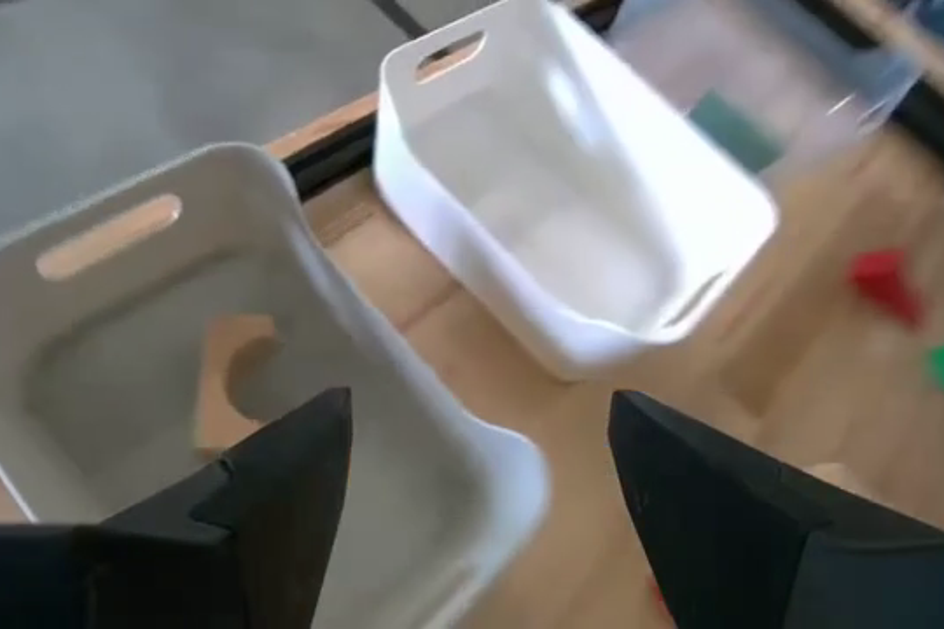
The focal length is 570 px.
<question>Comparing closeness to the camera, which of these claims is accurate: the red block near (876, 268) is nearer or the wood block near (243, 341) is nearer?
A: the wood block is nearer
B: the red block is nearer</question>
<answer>A</answer>
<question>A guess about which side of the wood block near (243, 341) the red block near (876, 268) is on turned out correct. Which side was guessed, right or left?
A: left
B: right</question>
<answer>B</answer>
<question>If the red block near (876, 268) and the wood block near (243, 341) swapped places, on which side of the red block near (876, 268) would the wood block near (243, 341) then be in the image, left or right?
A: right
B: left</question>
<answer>A</answer>
